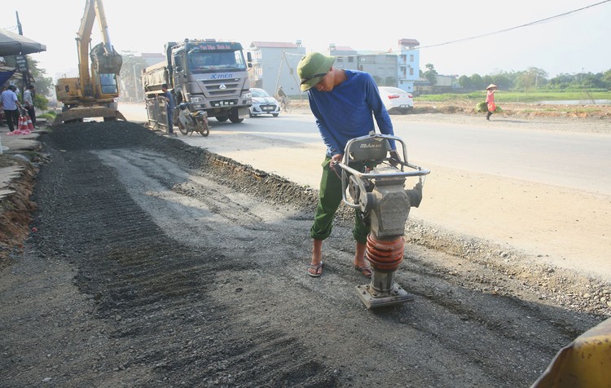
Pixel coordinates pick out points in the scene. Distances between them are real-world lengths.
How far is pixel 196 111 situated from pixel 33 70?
3635cm

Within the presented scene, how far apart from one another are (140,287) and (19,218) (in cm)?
293

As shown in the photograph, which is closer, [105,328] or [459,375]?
[459,375]

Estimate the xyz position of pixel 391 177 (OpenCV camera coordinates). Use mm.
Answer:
(566, -110, 2967)

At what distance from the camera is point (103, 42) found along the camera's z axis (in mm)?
18141

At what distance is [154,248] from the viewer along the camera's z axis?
464cm

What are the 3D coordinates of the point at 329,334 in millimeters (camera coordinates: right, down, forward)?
(158, 925, 2967)

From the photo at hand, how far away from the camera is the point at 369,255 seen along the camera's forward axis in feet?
10.4

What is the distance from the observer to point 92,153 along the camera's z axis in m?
11.8

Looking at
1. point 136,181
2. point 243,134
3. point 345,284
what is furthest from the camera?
point 243,134

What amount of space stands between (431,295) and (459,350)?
730 millimetres

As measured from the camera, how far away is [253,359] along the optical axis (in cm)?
271

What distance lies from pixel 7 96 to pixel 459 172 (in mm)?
15087

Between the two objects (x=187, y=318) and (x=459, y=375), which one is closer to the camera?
(x=459, y=375)

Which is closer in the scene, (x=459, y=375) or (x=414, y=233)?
(x=459, y=375)

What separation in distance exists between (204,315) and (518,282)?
8.23ft

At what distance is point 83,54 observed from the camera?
64.5ft

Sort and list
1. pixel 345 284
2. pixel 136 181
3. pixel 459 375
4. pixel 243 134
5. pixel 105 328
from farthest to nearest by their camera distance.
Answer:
pixel 243 134, pixel 136 181, pixel 345 284, pixel 105 328, pixel 459 375

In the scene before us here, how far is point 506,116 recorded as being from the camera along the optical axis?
20.3 metres

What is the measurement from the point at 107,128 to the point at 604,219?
1432 centimetres

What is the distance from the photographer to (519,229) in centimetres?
480

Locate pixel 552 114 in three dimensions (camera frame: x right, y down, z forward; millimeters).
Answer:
(10359, -3328, 18891)

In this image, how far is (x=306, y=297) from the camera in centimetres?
352
